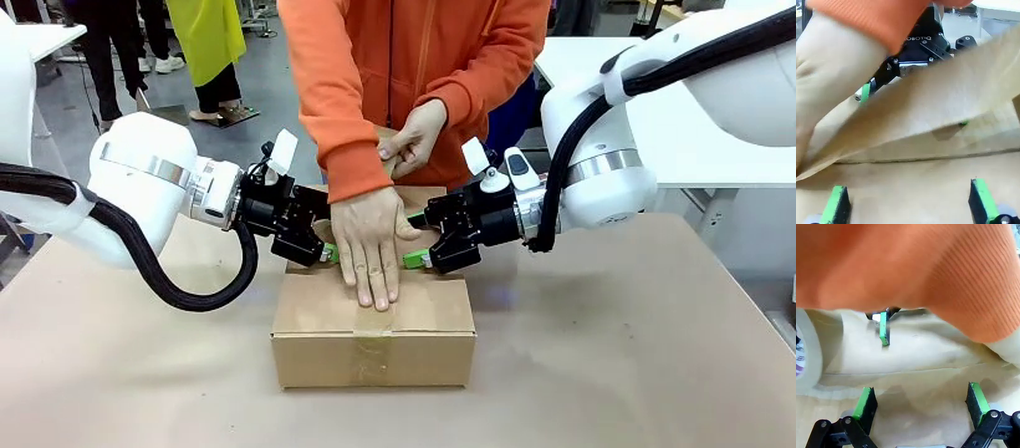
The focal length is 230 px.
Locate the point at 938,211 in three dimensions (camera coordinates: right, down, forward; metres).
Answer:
(0.035, 0.112, 0.244)

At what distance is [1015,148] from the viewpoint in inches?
12.13

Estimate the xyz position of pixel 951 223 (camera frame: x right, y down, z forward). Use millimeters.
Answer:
(48, 122, 229)

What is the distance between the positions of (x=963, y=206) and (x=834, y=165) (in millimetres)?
185

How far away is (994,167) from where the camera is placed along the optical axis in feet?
0.948

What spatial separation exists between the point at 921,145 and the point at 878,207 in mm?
112

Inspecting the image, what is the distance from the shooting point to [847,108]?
41.4cm

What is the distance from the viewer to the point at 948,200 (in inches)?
10.01

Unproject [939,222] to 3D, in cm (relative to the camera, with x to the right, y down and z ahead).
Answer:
(3.6, 12.1, 23.2)

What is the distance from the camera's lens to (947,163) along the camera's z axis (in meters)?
0.300

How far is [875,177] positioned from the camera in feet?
0.942

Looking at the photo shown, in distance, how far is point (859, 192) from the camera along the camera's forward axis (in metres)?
0.270

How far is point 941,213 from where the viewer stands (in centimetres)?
24.1

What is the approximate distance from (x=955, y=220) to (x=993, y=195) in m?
0.060

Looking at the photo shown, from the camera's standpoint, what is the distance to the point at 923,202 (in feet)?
0.835

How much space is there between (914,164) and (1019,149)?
0.516ft

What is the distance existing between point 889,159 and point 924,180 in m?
0.058
